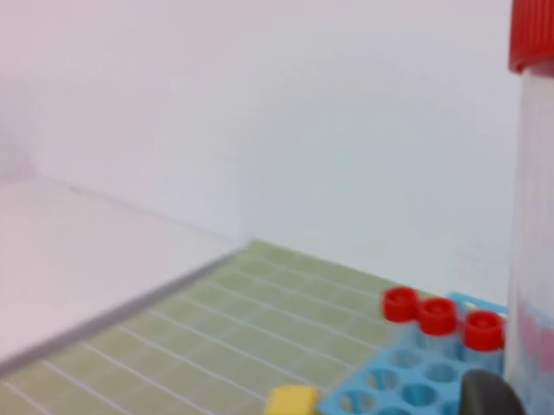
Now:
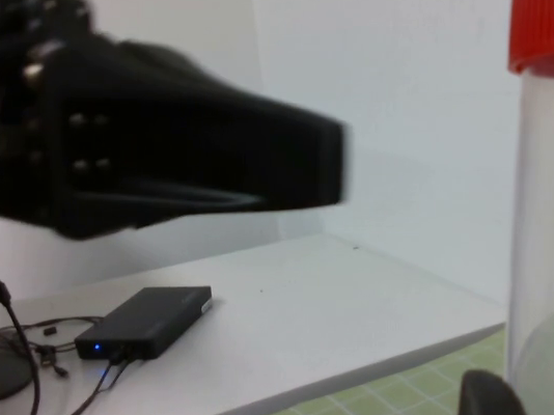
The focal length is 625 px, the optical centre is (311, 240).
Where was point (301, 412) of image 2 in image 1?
[9, 384]
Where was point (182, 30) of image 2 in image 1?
out of view
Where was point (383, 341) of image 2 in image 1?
[104, 290]
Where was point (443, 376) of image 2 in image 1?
[165, 317]
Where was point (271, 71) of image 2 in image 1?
out of view
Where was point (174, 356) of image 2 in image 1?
out of view
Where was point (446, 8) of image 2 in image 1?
out of view
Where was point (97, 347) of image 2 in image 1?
out of view
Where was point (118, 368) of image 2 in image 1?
out of view
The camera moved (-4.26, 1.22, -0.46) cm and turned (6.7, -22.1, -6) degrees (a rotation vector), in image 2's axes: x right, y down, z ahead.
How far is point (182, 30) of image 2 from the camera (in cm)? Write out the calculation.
Match in image 1: out of view, so can't triangulate
Depth by eye ≈ 109.6 cm
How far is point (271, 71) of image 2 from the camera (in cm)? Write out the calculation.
Match in image 1: out of view, so can't triangulate
Depth by eye ≈ 113.1 cm
